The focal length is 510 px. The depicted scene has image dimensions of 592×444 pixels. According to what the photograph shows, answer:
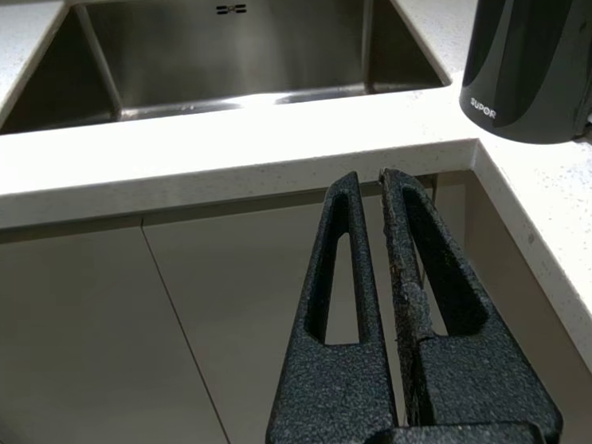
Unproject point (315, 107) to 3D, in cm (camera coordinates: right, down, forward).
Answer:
(2.0, -11.9, 52.8)

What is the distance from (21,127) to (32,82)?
0.08m

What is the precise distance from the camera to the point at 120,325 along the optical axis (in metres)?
0.62

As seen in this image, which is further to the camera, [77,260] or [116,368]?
[116,368]

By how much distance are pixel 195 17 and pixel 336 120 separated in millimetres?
448

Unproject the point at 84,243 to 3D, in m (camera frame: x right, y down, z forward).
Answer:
(-0.208, 0.021, 0.529)

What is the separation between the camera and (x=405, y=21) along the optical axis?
2.294 feet

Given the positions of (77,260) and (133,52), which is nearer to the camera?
(77,260)

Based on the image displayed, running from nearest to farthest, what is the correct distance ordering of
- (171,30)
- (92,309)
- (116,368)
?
(92,309) < (116,368) < (171,30)

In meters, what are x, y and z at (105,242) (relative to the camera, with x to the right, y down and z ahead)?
(-0.189, 0.020, 0.530)

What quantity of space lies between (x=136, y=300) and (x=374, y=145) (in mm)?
320

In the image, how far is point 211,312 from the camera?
627 mm

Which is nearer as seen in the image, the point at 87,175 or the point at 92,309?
the point at 87,175

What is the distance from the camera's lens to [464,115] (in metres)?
0.50

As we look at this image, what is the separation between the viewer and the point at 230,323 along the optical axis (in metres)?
0.65

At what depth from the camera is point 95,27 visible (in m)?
0.83

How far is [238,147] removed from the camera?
19.32 inches

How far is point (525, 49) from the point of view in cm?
41.5

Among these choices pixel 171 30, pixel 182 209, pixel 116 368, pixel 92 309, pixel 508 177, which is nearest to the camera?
pixel 508 177

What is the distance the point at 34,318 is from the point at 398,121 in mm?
455

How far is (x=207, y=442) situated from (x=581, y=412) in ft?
2.11

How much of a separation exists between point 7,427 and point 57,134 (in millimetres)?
479

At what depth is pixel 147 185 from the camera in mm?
477
